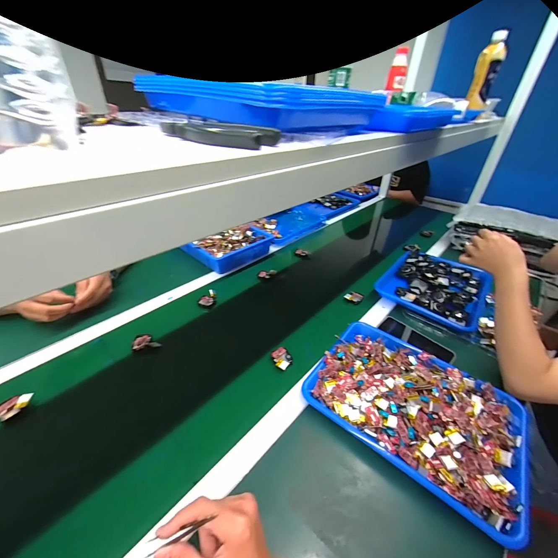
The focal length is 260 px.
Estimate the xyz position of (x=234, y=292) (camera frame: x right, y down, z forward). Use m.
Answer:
(-0.127, 0.039, 0.759)

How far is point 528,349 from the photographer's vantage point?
488 mm

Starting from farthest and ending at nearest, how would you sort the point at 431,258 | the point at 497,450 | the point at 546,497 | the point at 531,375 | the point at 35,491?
the point at 431,258 → the point at 546,497 → the point at 531,375 → the point at 35,491 → the point at 497,450

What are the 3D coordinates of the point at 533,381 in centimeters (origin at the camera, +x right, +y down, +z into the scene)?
(48.8, 19.6, 50.6)

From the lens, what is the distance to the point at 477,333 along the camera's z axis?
0.633 metres

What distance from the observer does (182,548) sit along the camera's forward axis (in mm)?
273

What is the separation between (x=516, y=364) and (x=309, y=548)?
19.75 inches

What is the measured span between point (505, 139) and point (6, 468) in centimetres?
175.4

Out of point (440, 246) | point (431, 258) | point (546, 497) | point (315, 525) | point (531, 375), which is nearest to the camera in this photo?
point (315, 525)

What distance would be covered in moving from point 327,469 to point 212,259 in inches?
22.67

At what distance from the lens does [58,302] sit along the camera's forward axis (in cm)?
59.3

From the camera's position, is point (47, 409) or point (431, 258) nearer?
point (47, 409)

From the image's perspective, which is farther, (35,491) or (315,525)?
(35,491)

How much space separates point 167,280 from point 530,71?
5.014 ft

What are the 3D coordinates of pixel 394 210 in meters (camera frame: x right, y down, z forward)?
(0.767, -0.453, 1.748)

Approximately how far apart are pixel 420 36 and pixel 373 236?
0.920 m

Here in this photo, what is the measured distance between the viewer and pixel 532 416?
1.978 ft

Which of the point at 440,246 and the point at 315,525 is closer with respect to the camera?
the point at 315,525

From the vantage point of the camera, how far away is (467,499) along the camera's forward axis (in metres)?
0.348

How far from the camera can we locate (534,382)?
1.662 ft

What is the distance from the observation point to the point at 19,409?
451mm

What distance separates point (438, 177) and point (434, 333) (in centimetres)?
125.9

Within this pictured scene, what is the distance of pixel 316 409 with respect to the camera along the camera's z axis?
45.0 cm
